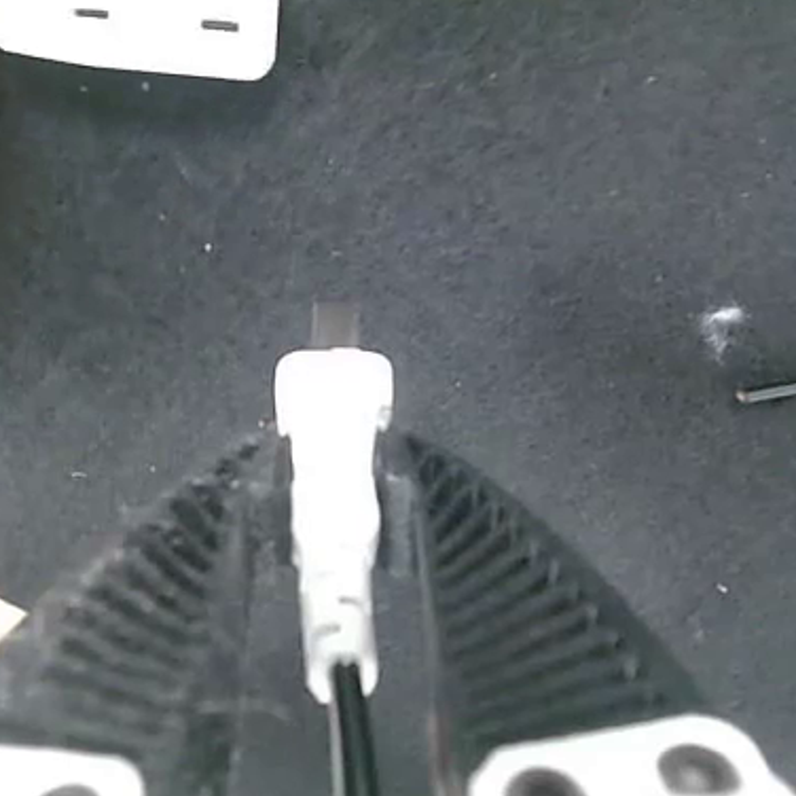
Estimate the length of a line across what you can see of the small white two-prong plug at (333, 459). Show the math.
Physical size ≈ 4.2 cm
Endpoints: (333, 348), (333, 665)
Apparent size = 665 − 348 = 317 px
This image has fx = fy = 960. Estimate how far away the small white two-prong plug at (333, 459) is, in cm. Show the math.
Distance from the camera = focal length × physical size ÷ apparent size = 960 × 4.2 ÷ 317 = 12.7 cm
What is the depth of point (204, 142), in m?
0.19
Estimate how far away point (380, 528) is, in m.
0.12
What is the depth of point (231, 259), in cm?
19.8
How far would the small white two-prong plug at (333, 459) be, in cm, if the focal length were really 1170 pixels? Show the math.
Distance from the camera = focal length × physical size ÷ apparent size = 1170 × 4.2 ÷ 317 = 15.5 cm
